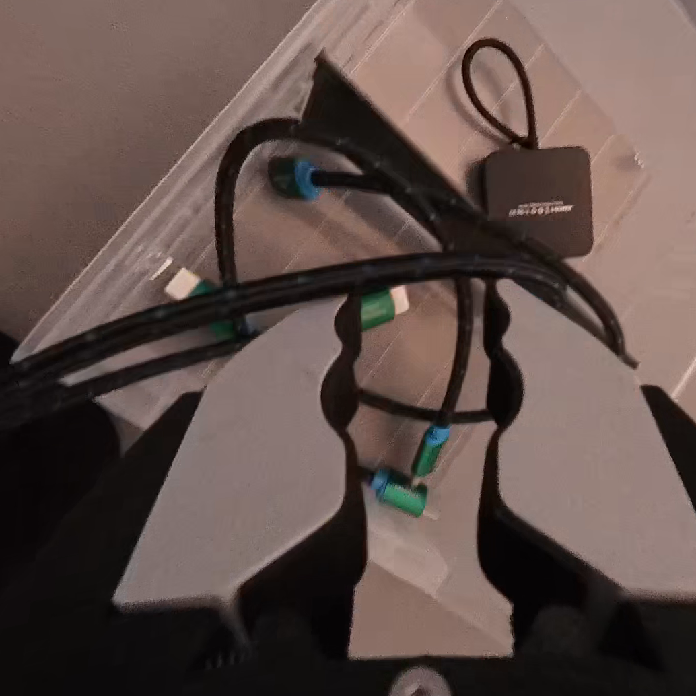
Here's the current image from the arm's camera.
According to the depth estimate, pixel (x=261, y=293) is 12.0 cm from the camera.
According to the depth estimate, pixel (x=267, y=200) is 27.4 cm from the camera.
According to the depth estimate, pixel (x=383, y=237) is 29.0 cm from the camera.
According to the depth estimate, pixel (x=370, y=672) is 5.4 cm from the camera.
